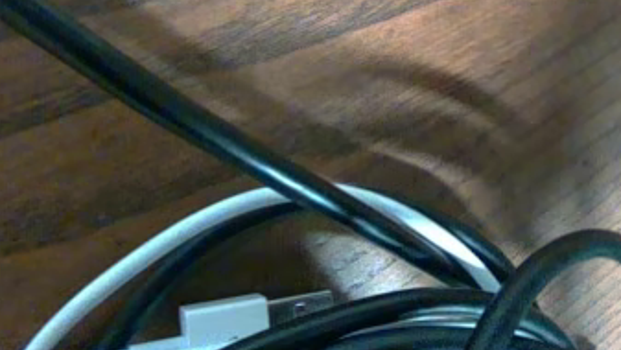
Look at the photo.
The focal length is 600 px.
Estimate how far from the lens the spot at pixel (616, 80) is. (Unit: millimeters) 131 mm
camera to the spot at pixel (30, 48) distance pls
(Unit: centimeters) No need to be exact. 9 cm
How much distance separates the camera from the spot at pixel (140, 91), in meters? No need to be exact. 0.10 m
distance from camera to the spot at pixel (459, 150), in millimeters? 119 mm
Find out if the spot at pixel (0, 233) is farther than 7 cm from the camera yes
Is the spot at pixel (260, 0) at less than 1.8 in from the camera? no
